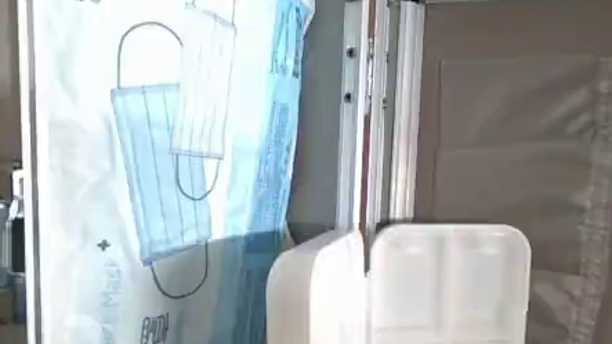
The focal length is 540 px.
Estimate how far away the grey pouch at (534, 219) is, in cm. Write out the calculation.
Actual size: about 8.7 cm
Opposite edges: (432, 207), (611, 228)
Size in pixels = sqrt((611 - 432)^2 + (228 - 207)^2) = 180 px
Depth = focal length * actual size / size in pixels = 540 * 8.7 / 180 = 26.1 cm
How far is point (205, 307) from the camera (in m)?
0.203
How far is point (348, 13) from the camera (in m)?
0.243
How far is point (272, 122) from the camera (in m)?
0.214
